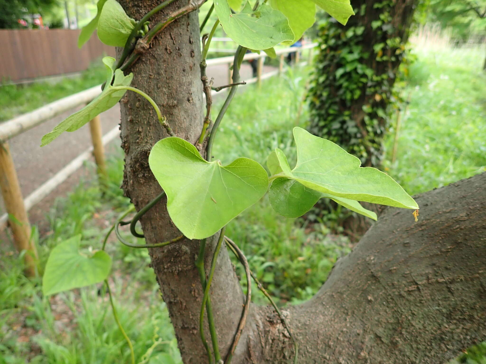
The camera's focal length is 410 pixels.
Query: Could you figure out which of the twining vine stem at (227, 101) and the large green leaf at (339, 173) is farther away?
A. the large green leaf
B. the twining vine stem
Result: B
